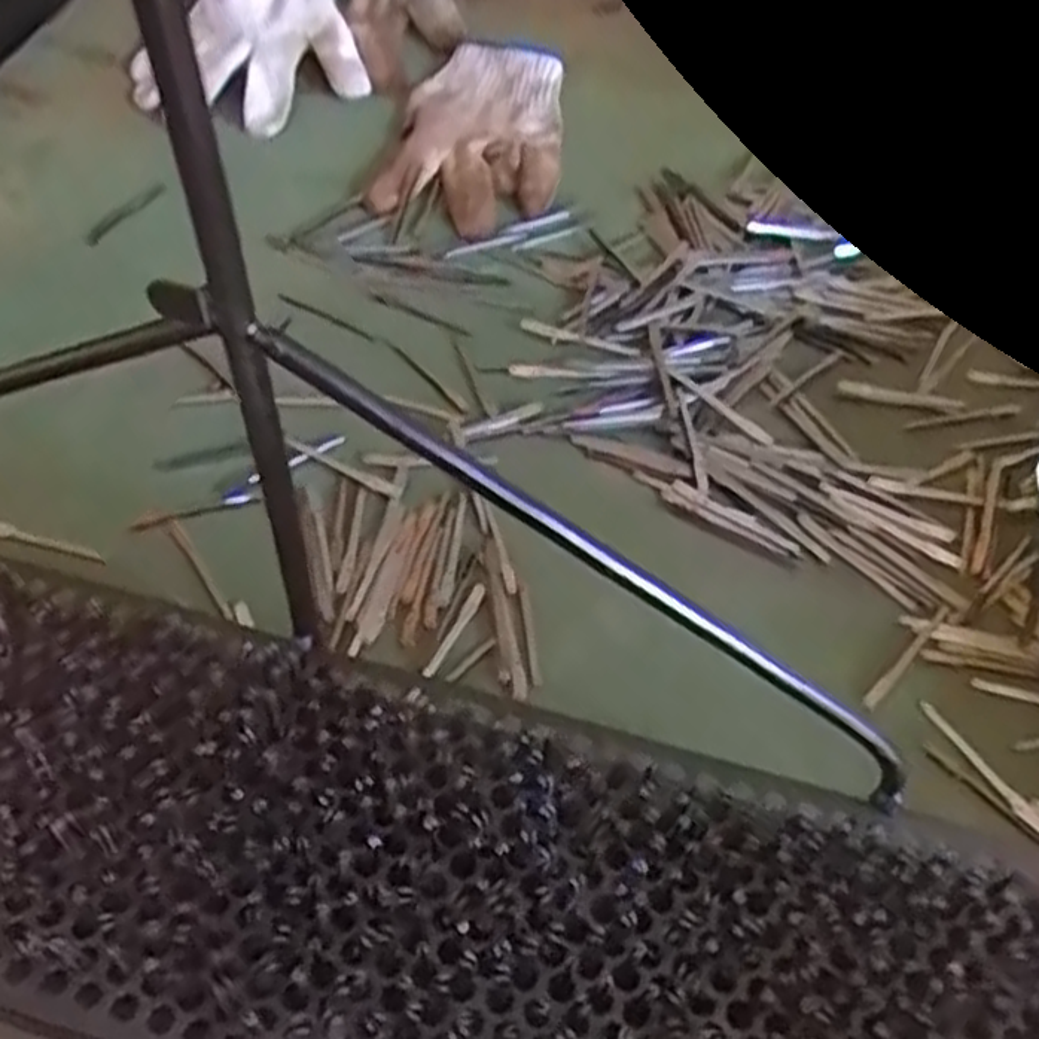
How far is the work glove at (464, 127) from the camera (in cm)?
67.9
